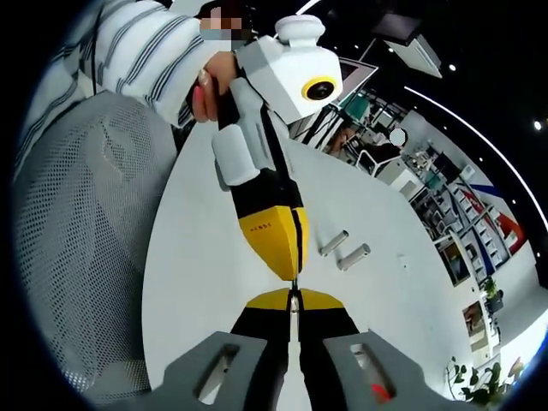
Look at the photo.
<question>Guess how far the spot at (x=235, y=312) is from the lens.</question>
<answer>17.9 centimetres</answer>
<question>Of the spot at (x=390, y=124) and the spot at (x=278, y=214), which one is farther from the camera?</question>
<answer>the spot at (x=390, y=124)</answer>
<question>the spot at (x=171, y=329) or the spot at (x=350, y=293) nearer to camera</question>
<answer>the spot at (x=171, y=329)</answer>
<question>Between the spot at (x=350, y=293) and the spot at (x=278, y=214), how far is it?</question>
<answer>25.9 centimetres</answer>
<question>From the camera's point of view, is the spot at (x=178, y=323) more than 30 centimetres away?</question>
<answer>no</answer>
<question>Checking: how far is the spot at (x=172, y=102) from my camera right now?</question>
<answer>9.8 centimetres</answer>
